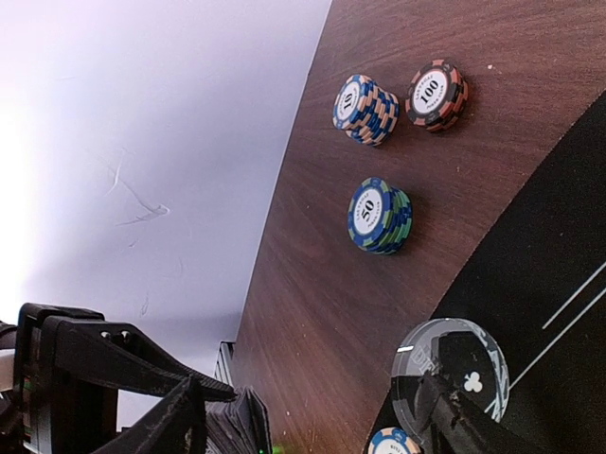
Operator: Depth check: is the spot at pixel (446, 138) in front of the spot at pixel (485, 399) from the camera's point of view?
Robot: No.
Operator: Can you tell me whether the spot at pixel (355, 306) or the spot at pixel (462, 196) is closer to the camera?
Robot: The spot at pixel (462, 196).
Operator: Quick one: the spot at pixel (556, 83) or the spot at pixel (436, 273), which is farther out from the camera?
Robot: The spot at pixel (436, 273).
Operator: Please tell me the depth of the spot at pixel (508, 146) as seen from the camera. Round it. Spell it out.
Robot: Twelve centimetres.
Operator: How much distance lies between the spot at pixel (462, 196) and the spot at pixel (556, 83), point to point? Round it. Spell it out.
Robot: Seven centimetres.
